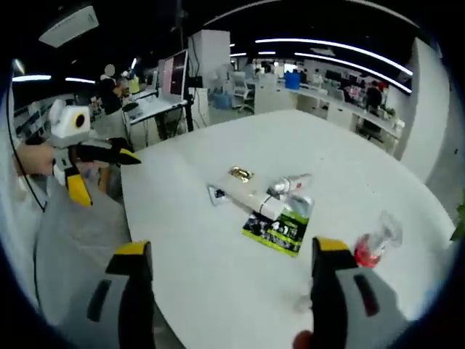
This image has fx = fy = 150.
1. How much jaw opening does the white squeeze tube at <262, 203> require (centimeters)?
Around 3.6cm.
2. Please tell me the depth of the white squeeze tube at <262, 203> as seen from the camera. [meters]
Around 0.289m.
